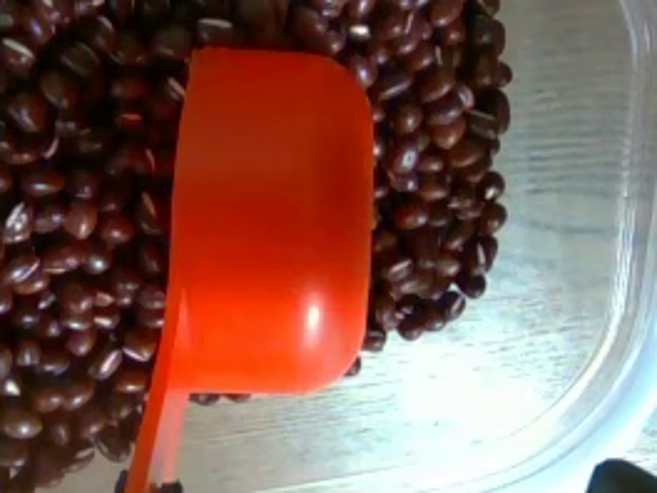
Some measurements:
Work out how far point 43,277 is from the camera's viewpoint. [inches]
5.0 in
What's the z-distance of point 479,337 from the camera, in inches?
9.0 in
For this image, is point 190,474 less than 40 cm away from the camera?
yes
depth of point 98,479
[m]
0.154 m
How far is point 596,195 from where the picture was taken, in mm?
217 mm
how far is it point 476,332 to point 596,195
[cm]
4.7 cm
